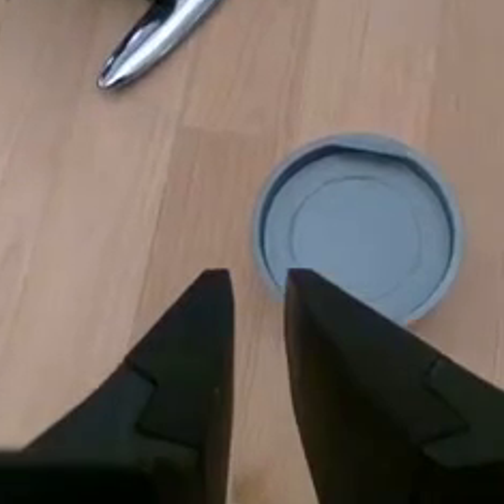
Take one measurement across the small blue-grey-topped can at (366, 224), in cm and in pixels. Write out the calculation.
Real span ≈ 6.3 cm
Edge pixels: (261, 198), (463, 248)
Span in pixels = √((463 - 261)² + (248 - 198)²) = 208 px
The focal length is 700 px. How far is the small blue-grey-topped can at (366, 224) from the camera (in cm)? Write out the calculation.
Depth = focal length × real span / span in pixels = 700 × 6.3 / 208 = 21.2 cm
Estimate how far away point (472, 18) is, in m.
0.264
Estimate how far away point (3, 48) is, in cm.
31.4
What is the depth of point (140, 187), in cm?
27.4
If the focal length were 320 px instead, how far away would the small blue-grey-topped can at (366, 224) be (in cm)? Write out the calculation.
Depth = focal length × real span / span in pixels = 320 × 6.3 / 208 = 9.7 cm
